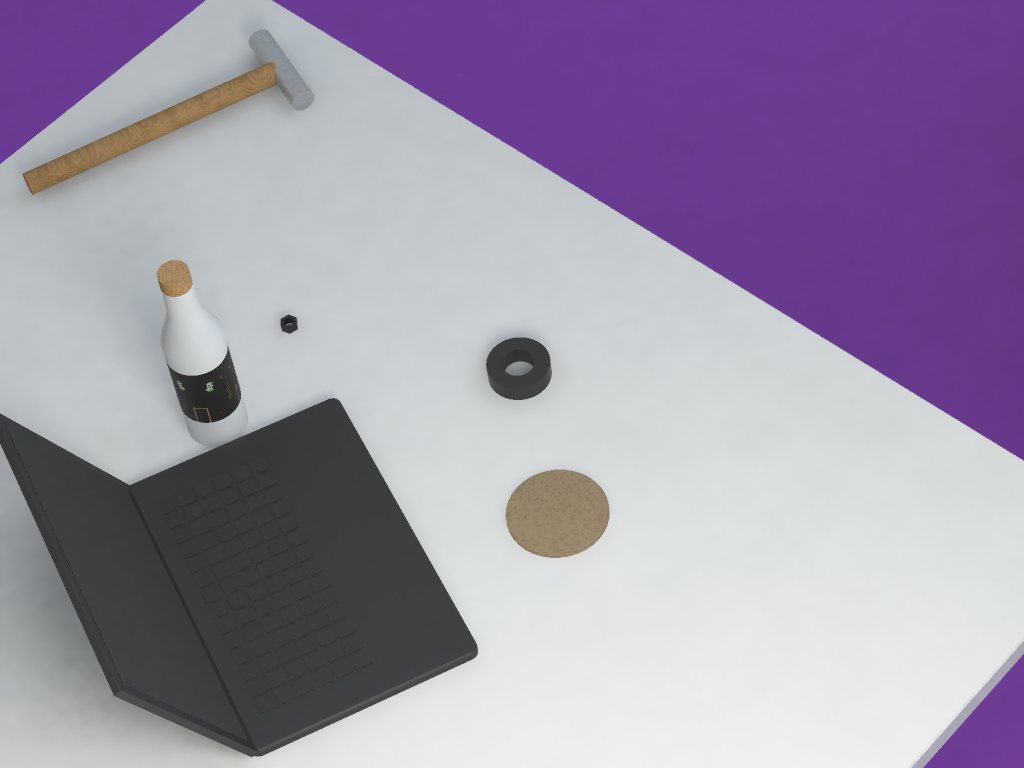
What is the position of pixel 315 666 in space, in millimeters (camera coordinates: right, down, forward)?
(-178, 256, 2401)

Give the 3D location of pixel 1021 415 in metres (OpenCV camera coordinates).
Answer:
(0.682, 0.042, 3.540)

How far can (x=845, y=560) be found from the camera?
243.4cm

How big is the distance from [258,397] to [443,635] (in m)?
0.349

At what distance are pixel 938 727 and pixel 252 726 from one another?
1.997 feet

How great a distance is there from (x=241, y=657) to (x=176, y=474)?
0.733 ft

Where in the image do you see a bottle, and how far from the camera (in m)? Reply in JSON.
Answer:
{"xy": [199, 361], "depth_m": 2.471}

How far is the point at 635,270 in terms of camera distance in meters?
2.664

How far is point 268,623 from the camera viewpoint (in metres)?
2.433

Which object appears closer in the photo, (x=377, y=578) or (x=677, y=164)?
(x=377, y=578)

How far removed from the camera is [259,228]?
274.4cm

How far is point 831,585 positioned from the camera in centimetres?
241.9

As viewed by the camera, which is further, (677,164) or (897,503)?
(677,164)

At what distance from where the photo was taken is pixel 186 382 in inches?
98.32

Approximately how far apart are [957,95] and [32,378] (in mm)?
1739

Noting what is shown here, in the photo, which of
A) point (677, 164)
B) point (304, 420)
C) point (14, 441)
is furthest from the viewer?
point (677, 164)

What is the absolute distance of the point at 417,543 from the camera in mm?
2473

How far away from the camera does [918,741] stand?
2314 millimetres
